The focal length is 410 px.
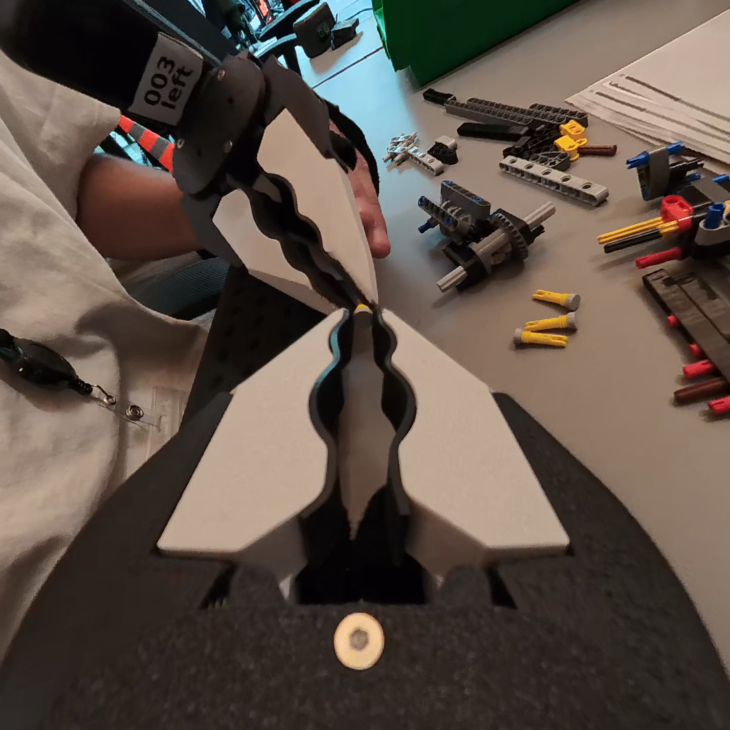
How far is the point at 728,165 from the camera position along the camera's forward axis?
0.663 feet

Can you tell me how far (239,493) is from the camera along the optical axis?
0.239ft

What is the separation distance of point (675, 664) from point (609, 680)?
1.2 centimetres

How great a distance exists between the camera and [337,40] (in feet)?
2.443

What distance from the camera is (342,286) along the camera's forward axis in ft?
0.560

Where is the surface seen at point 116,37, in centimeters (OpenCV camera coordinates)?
(-10.2, -13.6, 16.8)

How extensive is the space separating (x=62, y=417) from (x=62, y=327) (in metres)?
0.054

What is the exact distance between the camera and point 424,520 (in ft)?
0.225

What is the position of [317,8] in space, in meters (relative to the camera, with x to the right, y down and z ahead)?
(-0.086, -0.658, 0.747)

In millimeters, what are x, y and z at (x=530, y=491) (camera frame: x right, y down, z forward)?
(29, 22, 73)

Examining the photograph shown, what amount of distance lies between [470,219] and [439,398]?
6.84 inches

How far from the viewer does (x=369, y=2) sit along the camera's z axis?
2.929 feet

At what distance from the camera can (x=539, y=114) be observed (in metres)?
0.297

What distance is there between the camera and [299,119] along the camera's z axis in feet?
0.584

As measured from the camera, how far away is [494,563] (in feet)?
0.207

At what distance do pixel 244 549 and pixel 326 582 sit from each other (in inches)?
4.36

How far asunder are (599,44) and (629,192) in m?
0.210

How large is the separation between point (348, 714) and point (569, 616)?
0.103 ft
